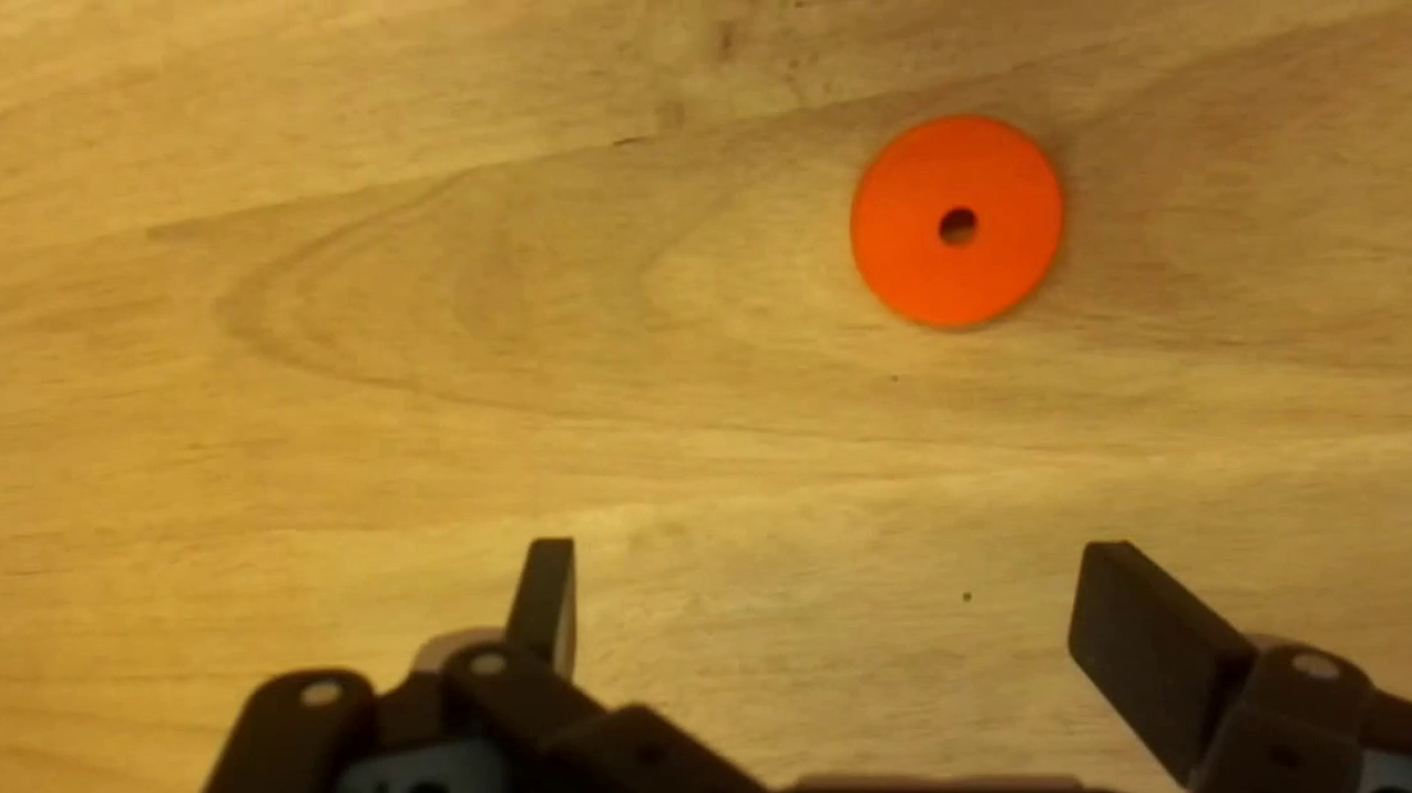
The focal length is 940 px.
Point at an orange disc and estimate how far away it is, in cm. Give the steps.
Location: (959, 199)
Opposite edges: (851, 221), (1062, 221)
Size in the image = 1062 - 851 = 211 px
Actual size ≈ 3.6 cm
Distance = focal length · actual size / size in the image = 940 · 3.6 / 211 = 16.0 cm
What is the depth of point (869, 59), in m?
0.170
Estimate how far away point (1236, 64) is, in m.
0.161
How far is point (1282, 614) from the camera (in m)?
0.193
